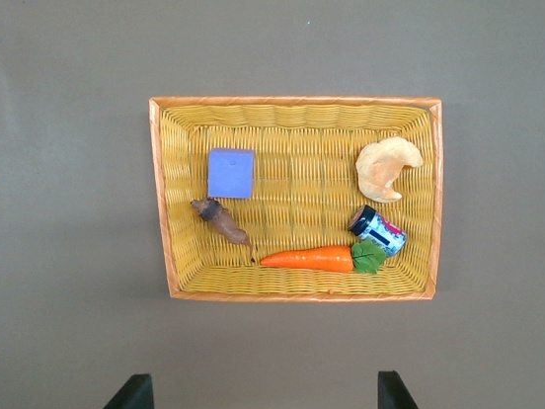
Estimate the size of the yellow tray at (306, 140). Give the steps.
True size ≈ 39.4 cm
Edge pixels: (158, 199), (441, 199)
Apparent size = 441 − 158 = 283 px
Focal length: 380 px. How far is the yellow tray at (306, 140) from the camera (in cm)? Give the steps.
Depth = focal length × true size / apparent size = 380 × 39.4 / 283 = 52.9 cm
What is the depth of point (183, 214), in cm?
56.5
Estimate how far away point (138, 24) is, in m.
0.55
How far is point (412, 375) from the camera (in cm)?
64.6
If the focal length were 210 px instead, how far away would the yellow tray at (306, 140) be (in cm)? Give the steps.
Depth = focal length × true size / apparent size = 210 × 39.4 / 283 = 29.2 cm
